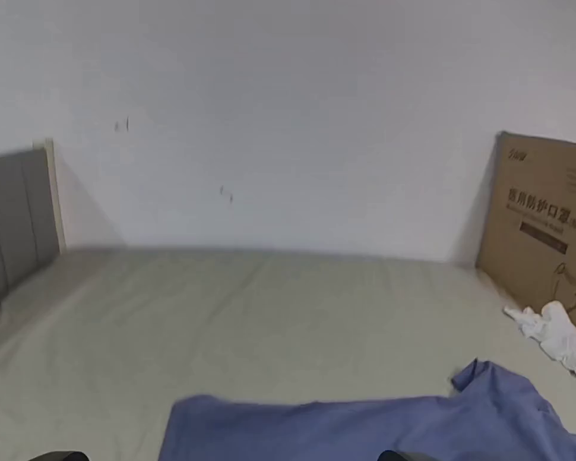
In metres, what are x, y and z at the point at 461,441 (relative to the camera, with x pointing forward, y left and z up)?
(0.372, -0.257, -0.275)

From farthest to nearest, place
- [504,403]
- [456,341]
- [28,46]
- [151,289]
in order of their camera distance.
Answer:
[28,46] → [151,289] → [456,341] → [504,403]

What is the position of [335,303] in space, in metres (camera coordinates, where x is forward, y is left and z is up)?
(0.752, -0.111, -0.162)

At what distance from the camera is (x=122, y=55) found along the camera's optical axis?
0.896 meters

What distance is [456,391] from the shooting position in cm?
47.7

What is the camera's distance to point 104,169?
98.5 centimetres

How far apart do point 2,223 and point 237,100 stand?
0.748 meters

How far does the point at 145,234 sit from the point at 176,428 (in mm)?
811

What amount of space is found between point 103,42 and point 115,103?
216 millimetres

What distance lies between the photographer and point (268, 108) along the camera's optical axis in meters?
0.989

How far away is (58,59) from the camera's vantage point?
2.834 ft

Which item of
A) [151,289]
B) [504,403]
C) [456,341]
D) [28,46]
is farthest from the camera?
[28,46]

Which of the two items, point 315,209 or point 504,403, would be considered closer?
point 504,403

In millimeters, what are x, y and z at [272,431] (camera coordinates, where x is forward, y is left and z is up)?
(376, 14, -254)

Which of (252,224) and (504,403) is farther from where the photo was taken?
(252,224)

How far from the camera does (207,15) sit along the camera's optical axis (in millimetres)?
892

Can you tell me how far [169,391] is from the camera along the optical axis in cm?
42.4

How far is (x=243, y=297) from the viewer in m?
0.738

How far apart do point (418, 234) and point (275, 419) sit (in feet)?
2.962

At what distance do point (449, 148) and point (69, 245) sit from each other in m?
1.357

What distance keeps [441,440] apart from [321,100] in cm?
91.9

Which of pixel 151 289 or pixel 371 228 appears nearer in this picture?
pixel 151 289

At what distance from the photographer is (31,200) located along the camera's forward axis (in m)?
0.804
